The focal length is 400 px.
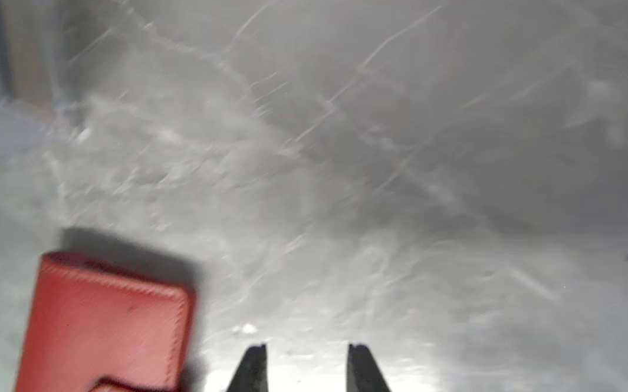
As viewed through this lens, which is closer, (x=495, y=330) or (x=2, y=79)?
(x=2, y=79)

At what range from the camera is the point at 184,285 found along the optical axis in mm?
190

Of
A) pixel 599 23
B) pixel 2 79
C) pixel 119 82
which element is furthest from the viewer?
pixel 119 82

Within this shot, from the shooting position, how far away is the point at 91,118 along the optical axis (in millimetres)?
190

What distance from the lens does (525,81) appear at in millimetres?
167

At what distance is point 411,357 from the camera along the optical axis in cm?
18.1

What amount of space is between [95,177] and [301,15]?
12.4 centimetres

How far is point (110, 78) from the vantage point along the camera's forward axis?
0.188 meters

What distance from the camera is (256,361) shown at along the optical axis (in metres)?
0.087

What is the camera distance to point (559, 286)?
17.2 centimetres

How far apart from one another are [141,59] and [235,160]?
67 millimetres

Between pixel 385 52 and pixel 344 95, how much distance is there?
0.083 ft

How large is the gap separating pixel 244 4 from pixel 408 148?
98 millimetres

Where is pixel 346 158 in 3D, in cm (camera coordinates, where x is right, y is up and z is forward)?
(1.5, 1.6, 17.8)

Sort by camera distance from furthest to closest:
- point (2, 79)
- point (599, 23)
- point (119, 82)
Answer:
point (119, 82), point (599, 23), point (2, 79)

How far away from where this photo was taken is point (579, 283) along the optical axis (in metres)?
0.171

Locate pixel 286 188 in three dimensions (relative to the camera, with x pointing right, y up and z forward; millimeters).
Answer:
(-12, 4, 182)

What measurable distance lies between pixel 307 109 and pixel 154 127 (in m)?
0.075

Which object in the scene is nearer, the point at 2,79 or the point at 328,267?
the point at 2,79

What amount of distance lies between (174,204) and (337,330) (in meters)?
0.091

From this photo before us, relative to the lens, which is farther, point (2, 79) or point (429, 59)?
point (429, 59)

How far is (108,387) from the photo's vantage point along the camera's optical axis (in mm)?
182

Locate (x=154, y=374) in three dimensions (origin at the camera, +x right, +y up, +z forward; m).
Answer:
(-0.070, -0.072, 0.182)
